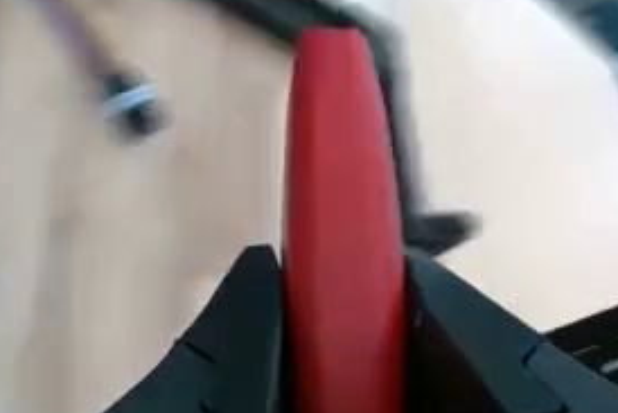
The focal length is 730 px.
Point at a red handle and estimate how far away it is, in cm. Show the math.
Position in the image: (343, 213)
Edges: (288, 295), (403, 292)
Size in the image = sqrt((403 - 288)^2 + (295 - 292)^2) = 115 px
Physical size ≈ 1.4 cm
Depth = focal length * physical size / size in the image = 730 * 1.4 / 115 = 8.9 cm
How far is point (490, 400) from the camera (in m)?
0.07
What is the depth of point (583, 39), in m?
1.29
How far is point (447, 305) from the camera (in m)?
0.08
